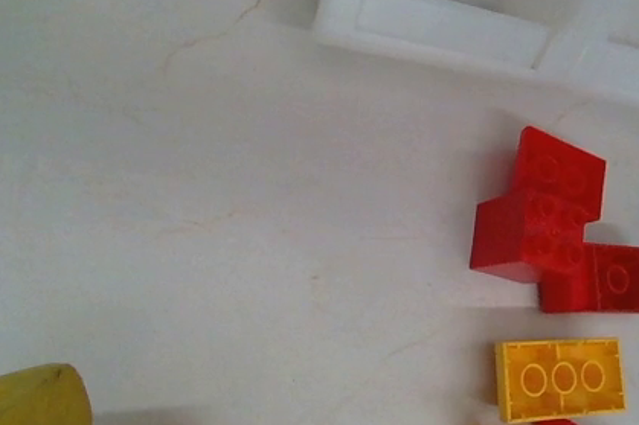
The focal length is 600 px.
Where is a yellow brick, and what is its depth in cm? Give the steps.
Position in the image: (558, 377)
Endpoints: (557, 340), (562, 417)
Size in the image = √((562 − 557)² + (417 − 340)²) = 77 px
True size ≈ 3.2 cm
Depth = focal length × true size ÷ size in the image = 600 × 3.2 ÷ 77 = 24.9 cm
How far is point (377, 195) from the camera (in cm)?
26.3
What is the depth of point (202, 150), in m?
0.237
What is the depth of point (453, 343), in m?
0.261
